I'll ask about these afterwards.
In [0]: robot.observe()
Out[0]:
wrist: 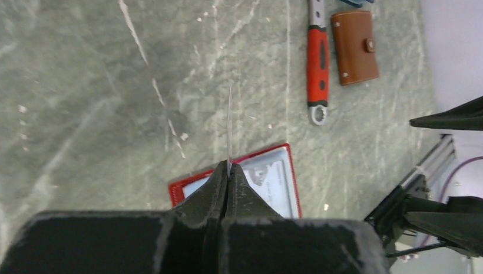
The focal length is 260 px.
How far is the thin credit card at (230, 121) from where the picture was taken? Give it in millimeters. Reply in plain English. In this image, the depth of the thin credit card at (230, 121) is roughly 286 mm.
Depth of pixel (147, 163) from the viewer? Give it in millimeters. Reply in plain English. Measured from the camera, pixel (147, 163) is 238 mm away.
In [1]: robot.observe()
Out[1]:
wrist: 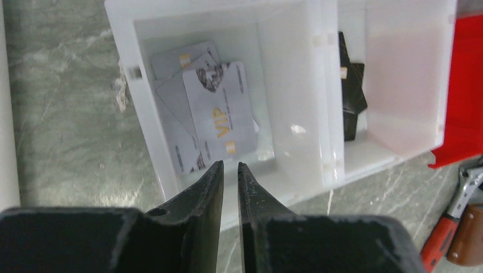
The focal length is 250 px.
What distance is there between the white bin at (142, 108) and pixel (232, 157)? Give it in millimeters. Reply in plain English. The white bin at (142, 108) and pixel (232, 157) are 117 mm apart.
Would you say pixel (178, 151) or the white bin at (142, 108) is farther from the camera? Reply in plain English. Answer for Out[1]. Of pixel (178, 151) and the white bin at (142, 108), the camera is farther from pixel (178, 151).
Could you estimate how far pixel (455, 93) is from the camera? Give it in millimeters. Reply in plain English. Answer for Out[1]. Measured from the camera, pixel (455, 93) is 258 mm away.
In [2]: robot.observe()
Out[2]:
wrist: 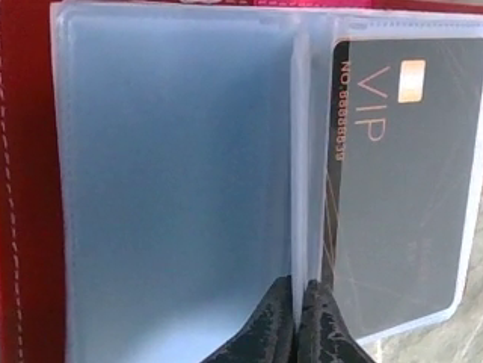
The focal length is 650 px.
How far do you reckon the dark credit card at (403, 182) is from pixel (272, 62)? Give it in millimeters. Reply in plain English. The actual distance between the dark credit card at (403, 182) and pixel (272, 62) is close to 46 mm.
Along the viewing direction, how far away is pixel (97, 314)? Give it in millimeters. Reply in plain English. In this image, the depth of pixel (97, 314) is roughly 142 mm.
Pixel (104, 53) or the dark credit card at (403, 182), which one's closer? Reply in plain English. For the dark credit card at (403, 182) versus pixel (104, 53), closer to the camera is pixel (104, 53).
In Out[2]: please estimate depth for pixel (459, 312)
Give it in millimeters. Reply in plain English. The camera is separated from pixel (459, 312) by 252 mm.
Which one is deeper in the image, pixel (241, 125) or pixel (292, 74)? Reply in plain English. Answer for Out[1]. Between pixel (292, 74) and pixel (241, 125), the greater distance from the camera belongs to pixel (241, 125).
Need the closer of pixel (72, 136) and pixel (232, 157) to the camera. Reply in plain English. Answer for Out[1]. Between pixel (72, 136) and pixel (232, 157), the lens is nearest to pixel (72, 136).
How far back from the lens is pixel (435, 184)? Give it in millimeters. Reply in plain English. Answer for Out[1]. Pixel (435, 184) has a depth from the camera of 362 mm.
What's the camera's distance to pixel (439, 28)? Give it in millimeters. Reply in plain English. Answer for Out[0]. From where the picture was taken, pixel (439, 28) is about 560 mm away.
